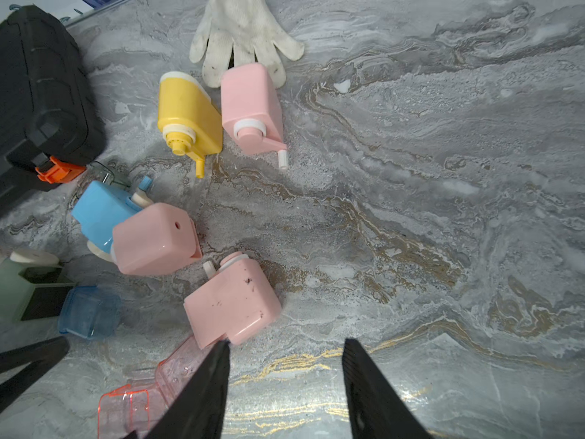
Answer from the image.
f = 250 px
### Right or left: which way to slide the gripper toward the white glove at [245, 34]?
left

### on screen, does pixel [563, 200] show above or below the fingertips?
above

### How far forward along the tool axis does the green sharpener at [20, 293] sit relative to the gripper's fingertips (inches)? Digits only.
6.4

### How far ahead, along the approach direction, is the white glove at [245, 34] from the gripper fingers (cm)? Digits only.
35.3

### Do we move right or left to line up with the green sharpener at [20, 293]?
left

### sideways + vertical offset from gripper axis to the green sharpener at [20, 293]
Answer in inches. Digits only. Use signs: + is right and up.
[-12.9, -4.9]

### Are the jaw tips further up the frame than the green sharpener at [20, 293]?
no

